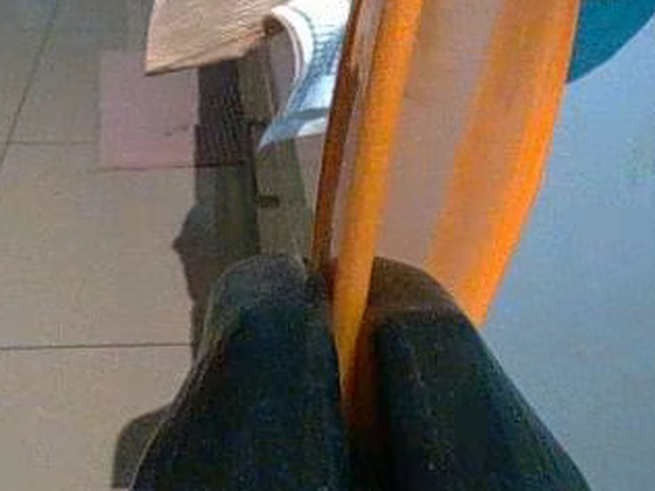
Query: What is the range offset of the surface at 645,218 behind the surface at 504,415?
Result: 48.0cm
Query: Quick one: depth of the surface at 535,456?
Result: 6.6cm
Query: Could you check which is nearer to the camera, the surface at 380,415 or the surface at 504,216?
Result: the surface at 380,415
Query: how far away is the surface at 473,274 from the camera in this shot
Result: 17.8cm
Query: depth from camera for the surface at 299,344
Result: 7.1cm
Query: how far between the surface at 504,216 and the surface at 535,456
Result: 12.0cm
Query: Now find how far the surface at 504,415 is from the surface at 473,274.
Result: 11.2cm
